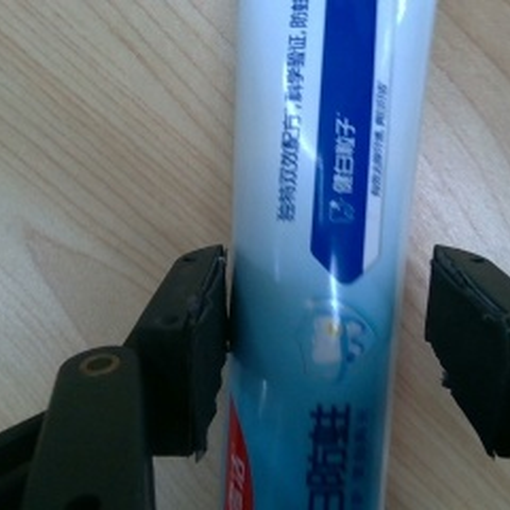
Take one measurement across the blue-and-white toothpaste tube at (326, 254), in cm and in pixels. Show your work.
Physical size ≈ 3.1 cm
Endpoints: (233, 251), (403, 257)
Size in the image = √((403 - 233)² + (257 - 251)²) = 170 px
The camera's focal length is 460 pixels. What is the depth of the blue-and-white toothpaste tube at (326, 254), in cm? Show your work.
Distance from the camera = focal length × physical size / size in the image = 460 × 3.1 / 170 = 8.4 cm
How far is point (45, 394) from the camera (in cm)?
13.0
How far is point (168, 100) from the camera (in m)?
0.12
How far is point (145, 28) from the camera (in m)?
0.12
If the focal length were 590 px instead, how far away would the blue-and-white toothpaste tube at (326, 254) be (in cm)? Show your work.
Distance from the camera = focal length × physical size / size in the image = 590 × 3.1 / 170 = 10.8 cm
